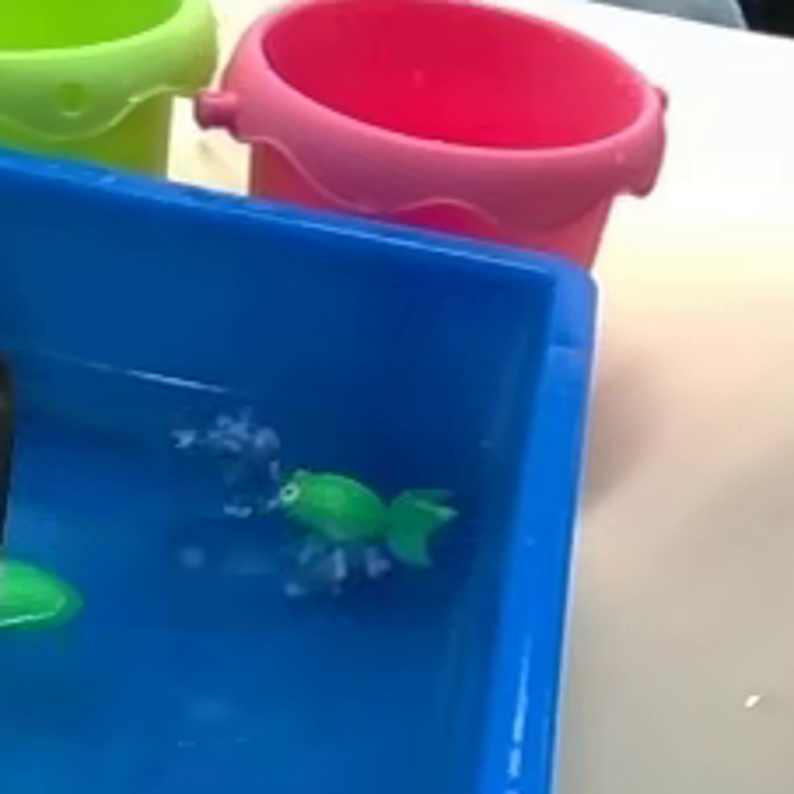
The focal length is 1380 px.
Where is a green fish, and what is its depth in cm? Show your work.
Pixel: (334, 505)
Endpoints: (276, 504), (438, 530)
Size in pixels = √((438 − 276)² + (530 − 504)²) = 164 px
Physical size ≈ 3.7 cm
Depth = focal length × physical size / size in pixels = 1380 × 3.7 / 164 = 31.1 cm
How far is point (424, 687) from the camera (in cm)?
27.8
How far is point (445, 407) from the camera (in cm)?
30.9
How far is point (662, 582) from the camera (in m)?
0.33
